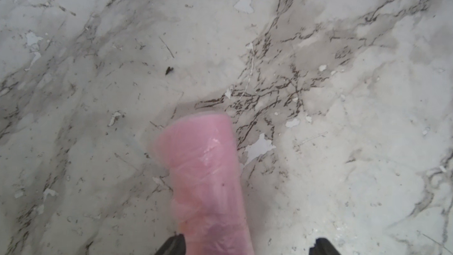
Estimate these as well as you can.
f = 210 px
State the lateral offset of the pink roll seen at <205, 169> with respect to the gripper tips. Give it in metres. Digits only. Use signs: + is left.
0.023
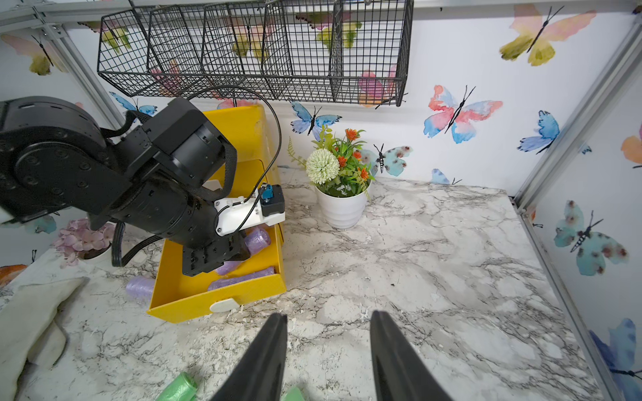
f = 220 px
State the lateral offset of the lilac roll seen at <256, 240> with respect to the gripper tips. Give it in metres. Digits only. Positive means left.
0.097
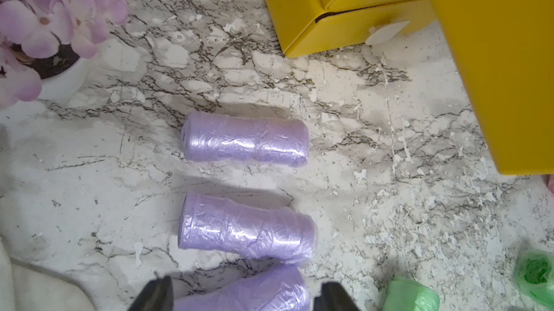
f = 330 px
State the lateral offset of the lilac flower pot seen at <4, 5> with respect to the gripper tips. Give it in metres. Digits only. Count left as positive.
0.107
